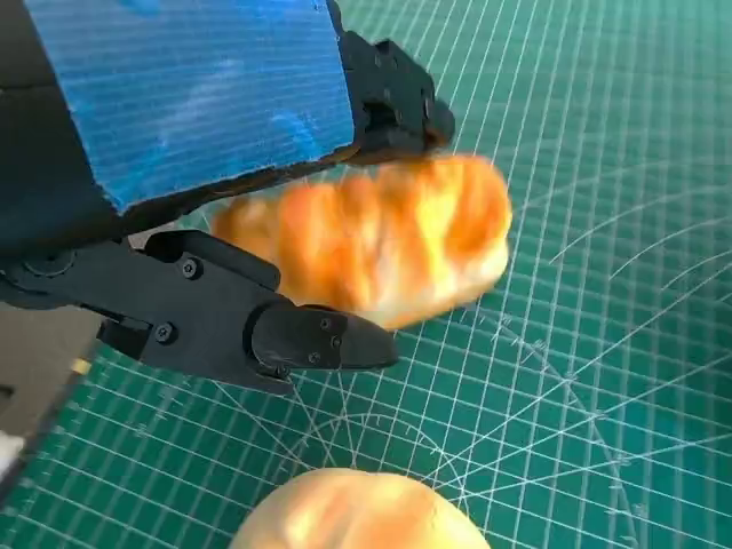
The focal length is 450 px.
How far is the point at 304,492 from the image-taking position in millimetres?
126

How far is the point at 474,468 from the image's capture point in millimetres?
158

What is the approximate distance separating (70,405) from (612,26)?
34.6 centimetres

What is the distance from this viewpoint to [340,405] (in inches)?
6.74

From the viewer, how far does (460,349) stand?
0.18 metres

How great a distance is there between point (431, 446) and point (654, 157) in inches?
6.99

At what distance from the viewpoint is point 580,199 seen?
0.685 feet

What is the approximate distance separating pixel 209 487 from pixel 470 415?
0.10 m

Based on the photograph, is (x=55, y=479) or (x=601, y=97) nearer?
(x=55, y=479)

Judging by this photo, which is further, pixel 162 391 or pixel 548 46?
pixel 548 46

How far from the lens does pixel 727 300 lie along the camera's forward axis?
0.18 meters

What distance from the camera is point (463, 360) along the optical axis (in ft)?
0.58

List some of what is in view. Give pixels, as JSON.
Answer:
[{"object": "elongated golden bread roll", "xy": [378, 245]}]

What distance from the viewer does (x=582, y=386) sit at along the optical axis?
0.554 feet

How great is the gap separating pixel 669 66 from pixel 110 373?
322mm

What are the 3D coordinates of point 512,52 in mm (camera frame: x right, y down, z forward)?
(87, -132, 261)

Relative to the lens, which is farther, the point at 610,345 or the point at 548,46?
the point at 548,46

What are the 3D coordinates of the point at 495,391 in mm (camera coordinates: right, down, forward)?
(50, 43, 170)
